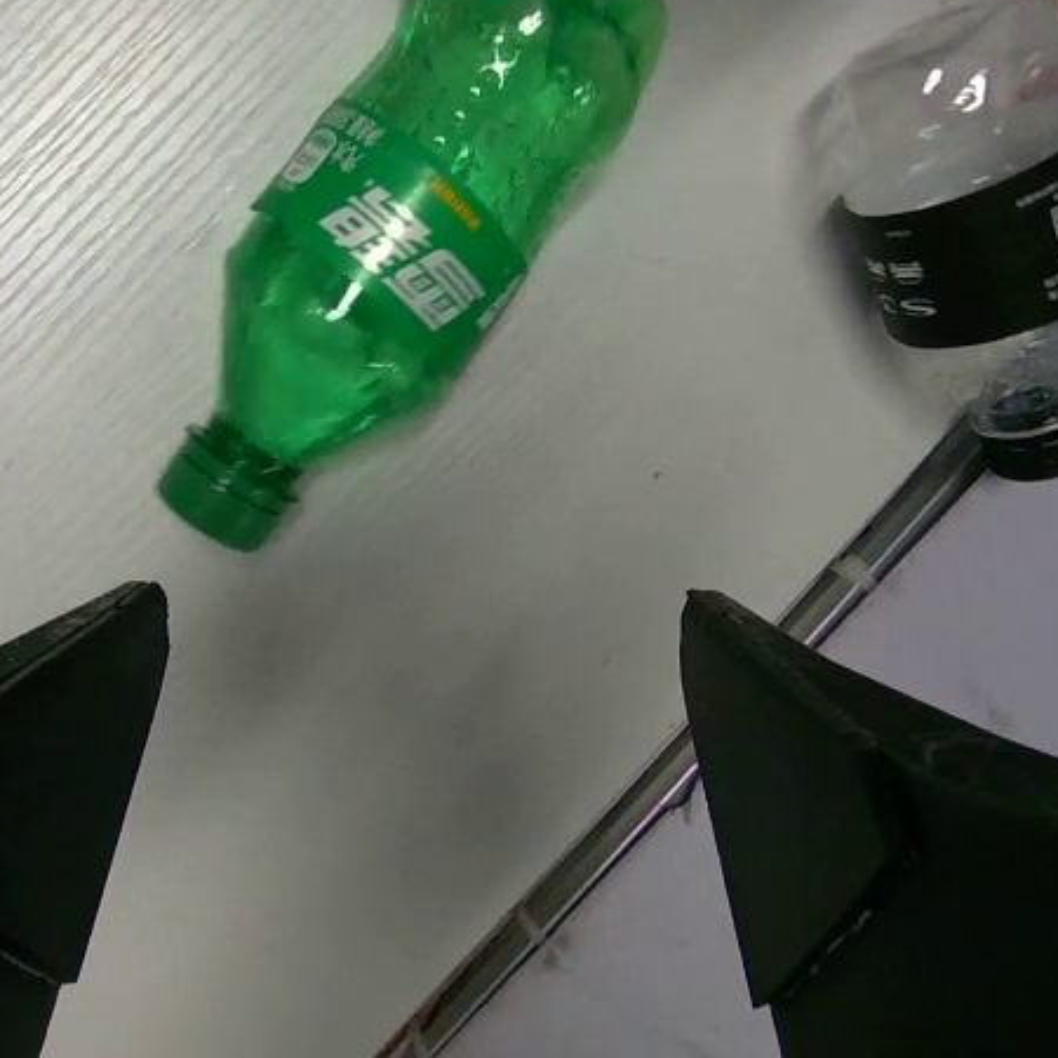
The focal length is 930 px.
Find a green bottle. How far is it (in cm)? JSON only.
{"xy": [379, 259], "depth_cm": 19.3}
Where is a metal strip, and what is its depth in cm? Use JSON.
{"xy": [948, 471], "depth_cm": 30.8}
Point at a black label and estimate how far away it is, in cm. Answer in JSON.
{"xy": [1005, 259], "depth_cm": 23.5}
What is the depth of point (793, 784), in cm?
9.9
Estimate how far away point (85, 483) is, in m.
0.241
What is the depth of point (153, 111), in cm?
23.0
